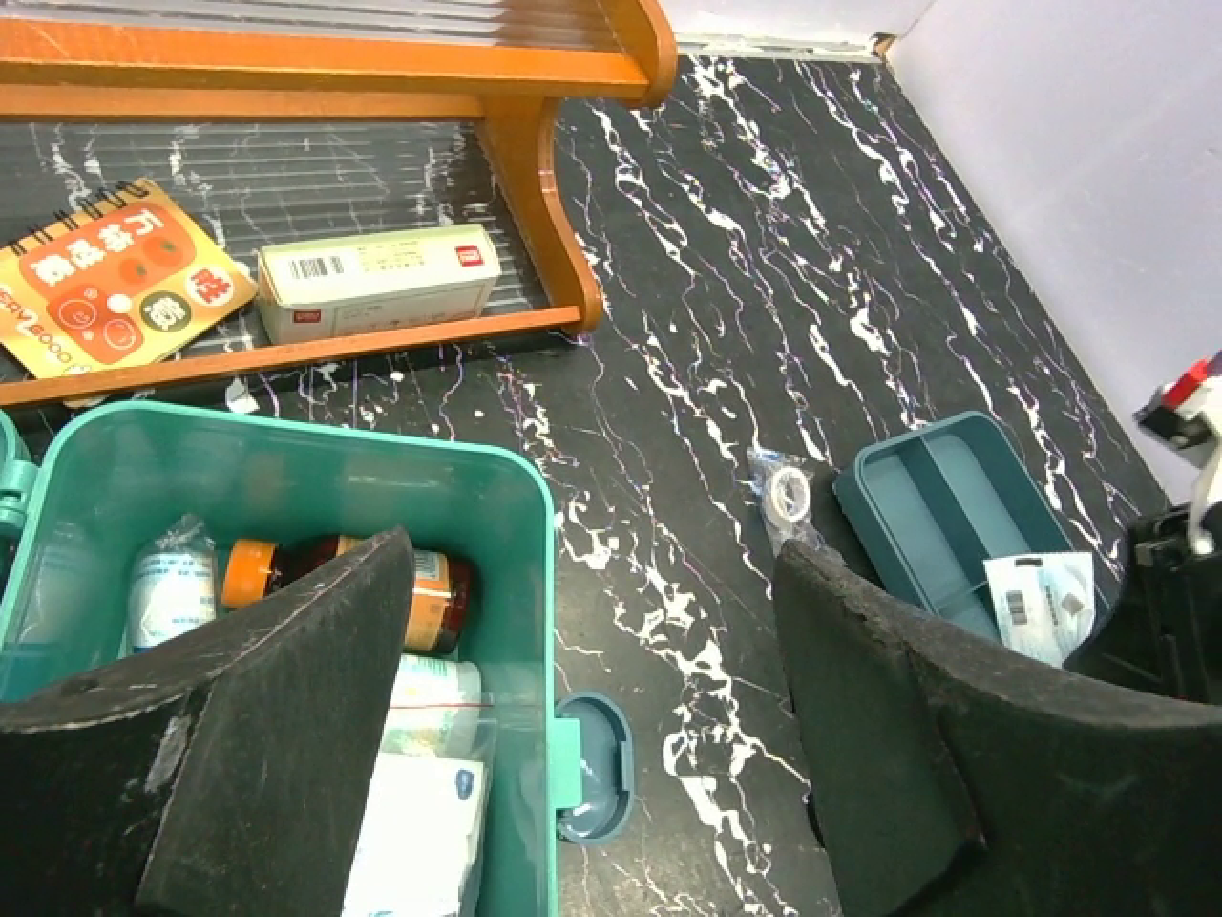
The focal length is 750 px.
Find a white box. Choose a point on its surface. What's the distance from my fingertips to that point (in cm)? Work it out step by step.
Where the fingertips would meet: at (588, 559), depth ≈ 14.9 cm
White box: at (373, 283), depth ≈ 35.9 cm
Ahead = object depth - fingertip depth = 35.9 - 14.9 = 21.0 cm
Right of the fingertips ≈ -10.6 cm
Down from the fingertips ≈ -10.5 cm
Distance = √(ahead² + right² + down²) = √(21.0² + (-10.6)² + (-10.5)²) = 25.8 cm
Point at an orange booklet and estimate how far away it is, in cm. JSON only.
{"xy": [113, 266], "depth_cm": 35.5}
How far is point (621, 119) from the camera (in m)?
0.569
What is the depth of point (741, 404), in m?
0.494
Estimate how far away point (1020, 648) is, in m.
0.423
